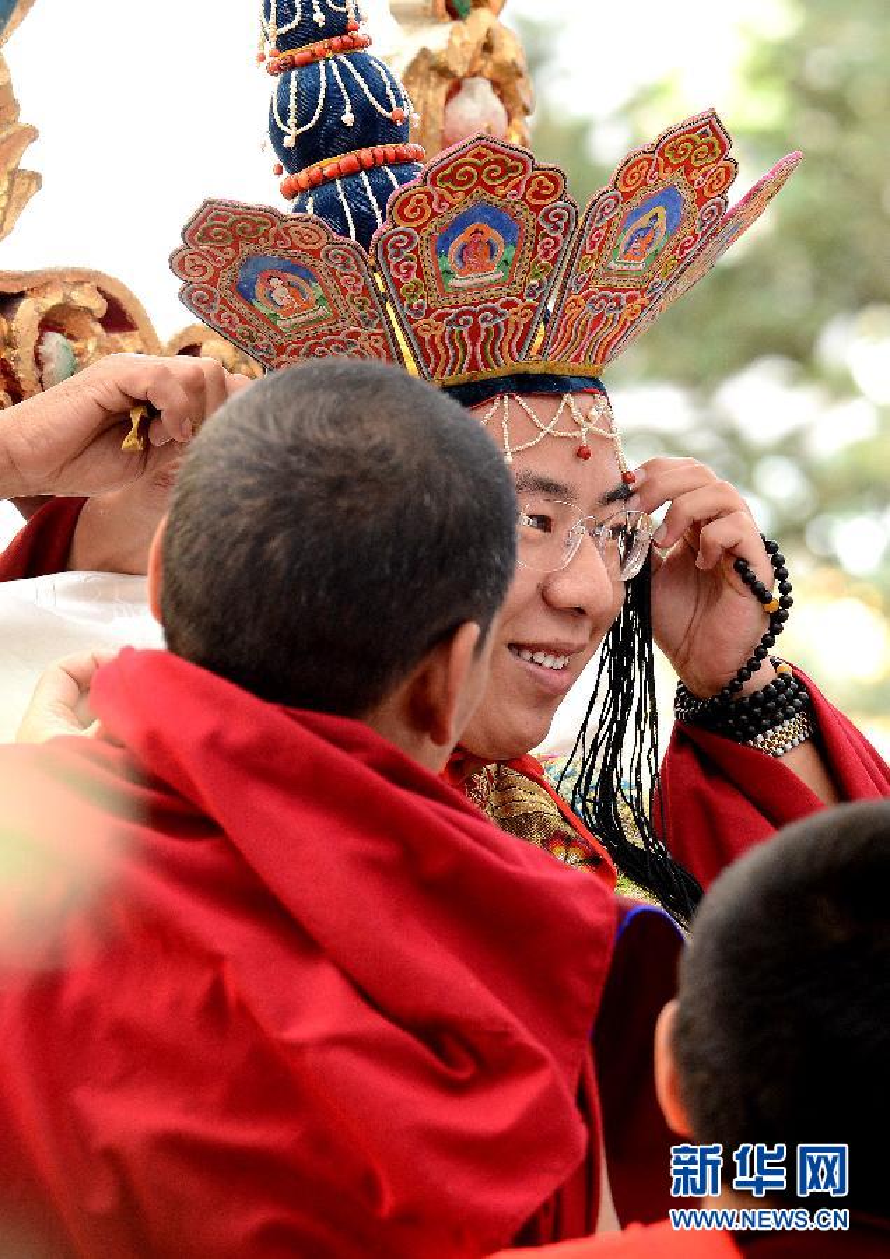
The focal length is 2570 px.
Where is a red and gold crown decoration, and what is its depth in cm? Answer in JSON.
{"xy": [479, 262], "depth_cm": 181.7}
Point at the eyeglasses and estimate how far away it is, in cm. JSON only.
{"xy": [570, 530], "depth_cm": 185.1}
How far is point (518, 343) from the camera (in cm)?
186.0
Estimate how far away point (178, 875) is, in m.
1.330
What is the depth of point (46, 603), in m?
1.945
